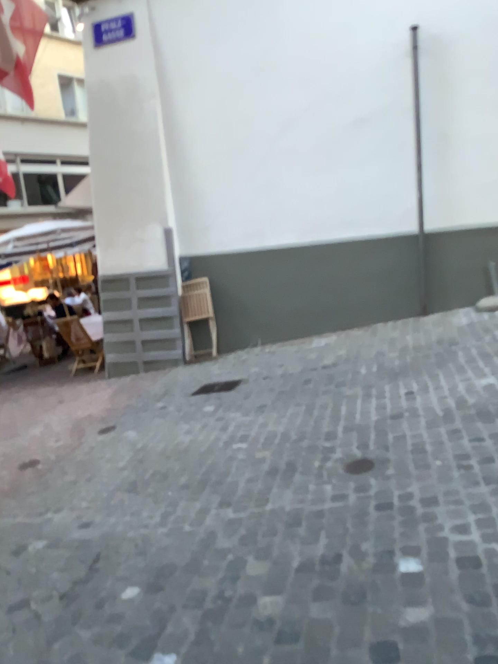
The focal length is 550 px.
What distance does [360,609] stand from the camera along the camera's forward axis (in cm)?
197

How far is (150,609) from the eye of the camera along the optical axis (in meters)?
2.24

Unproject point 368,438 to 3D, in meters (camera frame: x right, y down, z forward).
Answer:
(0.75, 0.71, 3.40)

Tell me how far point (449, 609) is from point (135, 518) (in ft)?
5.99

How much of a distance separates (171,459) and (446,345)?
8.44 ft

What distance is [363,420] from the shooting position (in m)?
3.72

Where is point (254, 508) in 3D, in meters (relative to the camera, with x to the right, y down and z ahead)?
(0.03, 0.97, 2.89)

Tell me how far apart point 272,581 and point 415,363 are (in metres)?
2.77

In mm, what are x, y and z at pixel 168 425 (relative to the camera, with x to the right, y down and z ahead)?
(-679, 863, 4699)

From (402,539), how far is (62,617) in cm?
147

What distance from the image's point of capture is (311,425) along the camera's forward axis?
3895 mm

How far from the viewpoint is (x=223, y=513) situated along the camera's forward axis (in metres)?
2.91

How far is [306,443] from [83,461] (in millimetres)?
1844

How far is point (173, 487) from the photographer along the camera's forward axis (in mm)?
3395

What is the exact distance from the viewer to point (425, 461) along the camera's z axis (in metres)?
2.91

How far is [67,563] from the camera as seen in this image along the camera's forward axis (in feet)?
9.22

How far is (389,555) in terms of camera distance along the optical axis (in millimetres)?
2236
